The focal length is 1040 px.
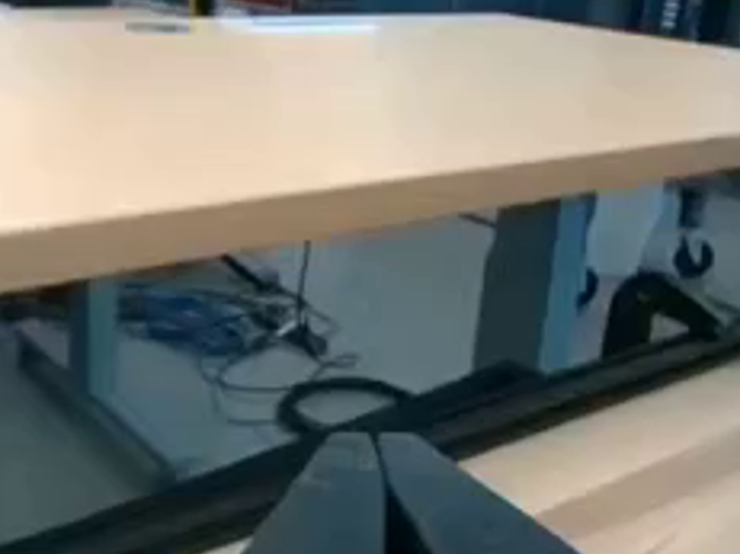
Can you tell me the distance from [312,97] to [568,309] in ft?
1.751

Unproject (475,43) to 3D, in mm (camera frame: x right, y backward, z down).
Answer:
(120, -1234, -272)

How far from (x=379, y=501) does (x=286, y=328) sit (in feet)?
8.258

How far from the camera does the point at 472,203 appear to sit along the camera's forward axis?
0.627m

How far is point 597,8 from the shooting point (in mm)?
2644

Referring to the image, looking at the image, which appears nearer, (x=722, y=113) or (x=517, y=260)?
(x=722, y=113)

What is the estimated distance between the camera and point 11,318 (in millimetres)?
2564

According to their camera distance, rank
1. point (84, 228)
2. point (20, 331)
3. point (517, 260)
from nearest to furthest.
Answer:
point (84, 228) < point (517, 260) < point (20, 331)

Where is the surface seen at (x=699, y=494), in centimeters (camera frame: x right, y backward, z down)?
(15.7, -50.7, 10.5)

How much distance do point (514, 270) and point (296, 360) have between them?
1.212m

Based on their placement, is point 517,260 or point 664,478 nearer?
point 664,478

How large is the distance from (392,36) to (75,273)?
33.75 inches

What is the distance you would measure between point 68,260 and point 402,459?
39.4 centimetres

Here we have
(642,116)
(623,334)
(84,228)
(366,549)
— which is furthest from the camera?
(642,116)

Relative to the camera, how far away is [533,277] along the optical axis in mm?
1235

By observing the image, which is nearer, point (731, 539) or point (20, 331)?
point (731, 539)

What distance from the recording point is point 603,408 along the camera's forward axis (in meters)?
0.587

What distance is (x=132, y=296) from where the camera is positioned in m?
2.698

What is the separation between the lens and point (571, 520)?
0.474 meters

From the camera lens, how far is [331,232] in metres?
0.567

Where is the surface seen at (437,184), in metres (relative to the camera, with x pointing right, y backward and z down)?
(0.037, -0.608, -0.053)

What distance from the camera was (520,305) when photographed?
125.5 cm

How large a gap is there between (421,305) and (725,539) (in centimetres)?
234.5
